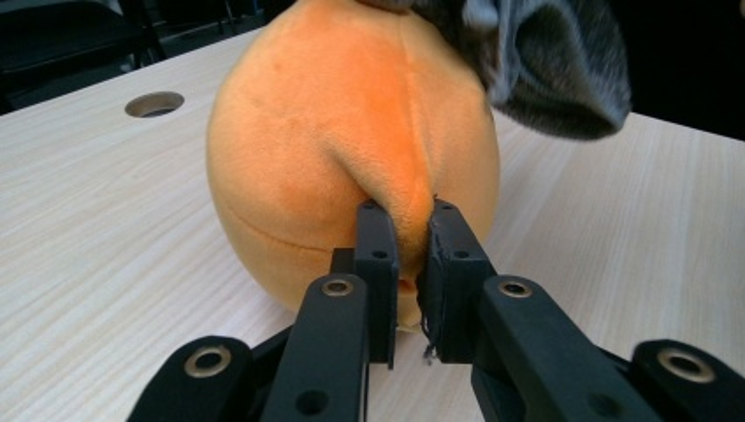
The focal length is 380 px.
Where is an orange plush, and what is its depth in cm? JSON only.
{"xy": [350, 123], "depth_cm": 9.6}
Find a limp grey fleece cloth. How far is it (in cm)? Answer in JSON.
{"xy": [542, 48], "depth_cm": 12.7}
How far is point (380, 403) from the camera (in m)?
0.158
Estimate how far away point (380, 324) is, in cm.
8.1
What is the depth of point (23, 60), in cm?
100.4
